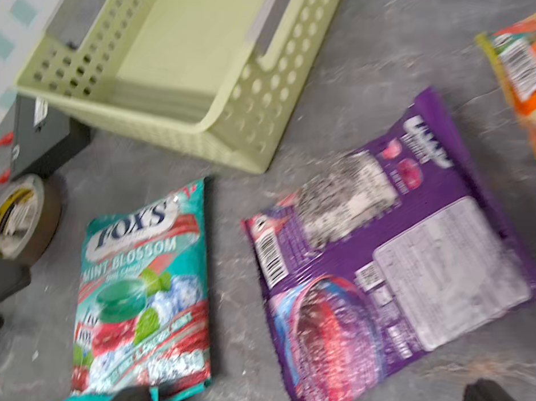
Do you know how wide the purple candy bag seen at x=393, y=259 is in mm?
151 millimetres
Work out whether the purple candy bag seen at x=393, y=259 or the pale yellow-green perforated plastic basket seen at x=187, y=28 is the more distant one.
the pale yellow-green perforated plastic basket
